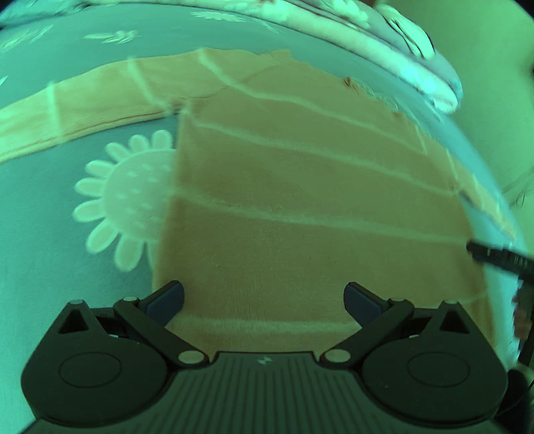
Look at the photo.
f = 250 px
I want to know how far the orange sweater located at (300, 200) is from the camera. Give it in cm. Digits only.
21.5

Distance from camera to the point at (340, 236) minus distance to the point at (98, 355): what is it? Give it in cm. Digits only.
16.1

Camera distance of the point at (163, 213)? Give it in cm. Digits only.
17.7

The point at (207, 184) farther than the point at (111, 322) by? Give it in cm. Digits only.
11.2

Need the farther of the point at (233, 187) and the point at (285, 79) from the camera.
point at (285, 79)

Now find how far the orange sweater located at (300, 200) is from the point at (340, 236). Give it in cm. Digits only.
4.8

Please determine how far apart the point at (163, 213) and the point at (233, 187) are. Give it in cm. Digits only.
5.9

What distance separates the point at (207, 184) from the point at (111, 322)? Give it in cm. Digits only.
13.3

